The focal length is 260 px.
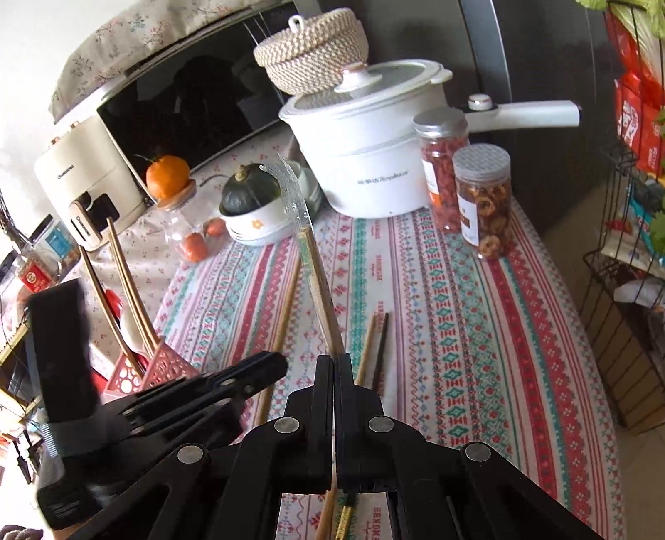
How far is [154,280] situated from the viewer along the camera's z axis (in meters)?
0.707

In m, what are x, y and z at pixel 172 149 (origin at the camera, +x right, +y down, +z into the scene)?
(-0.331, -0.268, 0.527)

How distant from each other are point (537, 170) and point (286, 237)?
539 millimetres

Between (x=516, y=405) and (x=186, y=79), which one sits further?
(x=186, y=79)

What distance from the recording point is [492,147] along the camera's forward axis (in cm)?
26.2

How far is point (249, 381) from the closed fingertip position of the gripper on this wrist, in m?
0.066

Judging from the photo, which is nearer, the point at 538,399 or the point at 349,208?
the point at 538,399

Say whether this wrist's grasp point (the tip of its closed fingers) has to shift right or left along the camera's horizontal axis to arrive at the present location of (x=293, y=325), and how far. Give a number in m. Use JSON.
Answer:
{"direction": "left", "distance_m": 0.050}

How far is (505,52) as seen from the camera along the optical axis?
337 mm

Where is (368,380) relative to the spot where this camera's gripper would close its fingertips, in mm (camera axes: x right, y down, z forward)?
(33, 61, 156)

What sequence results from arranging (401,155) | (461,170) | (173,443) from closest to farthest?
1. (173,443)
2. (461,170)
3. (401,155)

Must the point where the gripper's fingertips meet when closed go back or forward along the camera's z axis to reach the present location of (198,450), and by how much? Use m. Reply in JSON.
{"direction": "back", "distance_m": 0.063}

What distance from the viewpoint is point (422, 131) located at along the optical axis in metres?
0.289

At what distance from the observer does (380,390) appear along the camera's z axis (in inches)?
10.79

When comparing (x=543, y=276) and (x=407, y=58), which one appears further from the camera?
(x=407, y=58)

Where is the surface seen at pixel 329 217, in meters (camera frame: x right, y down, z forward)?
(-0.007, -0.101, 0.490)

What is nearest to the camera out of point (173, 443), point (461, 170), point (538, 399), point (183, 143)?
point (173, 443)

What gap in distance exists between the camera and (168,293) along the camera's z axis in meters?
0.511

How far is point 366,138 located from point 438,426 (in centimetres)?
31.1

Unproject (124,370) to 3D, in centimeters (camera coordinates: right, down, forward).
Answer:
(-24.2, 10.5, 28.3)

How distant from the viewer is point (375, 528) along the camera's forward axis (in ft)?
0.608

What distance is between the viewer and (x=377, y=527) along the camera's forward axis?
0.185m

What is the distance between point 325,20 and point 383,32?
0.365m

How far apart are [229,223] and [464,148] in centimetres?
36.3

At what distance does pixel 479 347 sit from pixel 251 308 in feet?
0.956

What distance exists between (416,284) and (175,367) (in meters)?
0.284

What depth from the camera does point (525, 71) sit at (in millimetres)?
373
